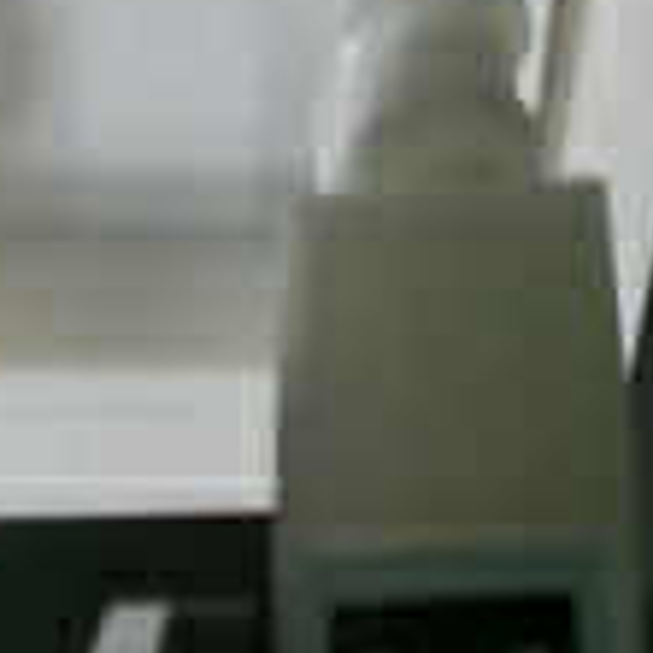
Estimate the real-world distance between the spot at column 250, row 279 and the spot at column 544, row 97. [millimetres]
72 mm
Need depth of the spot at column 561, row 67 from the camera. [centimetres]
18.1 cm
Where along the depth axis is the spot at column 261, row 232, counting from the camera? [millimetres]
224 mm
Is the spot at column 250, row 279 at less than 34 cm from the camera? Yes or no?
yes
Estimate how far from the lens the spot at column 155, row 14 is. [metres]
0.200 m
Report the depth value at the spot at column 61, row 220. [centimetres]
22.1 cm
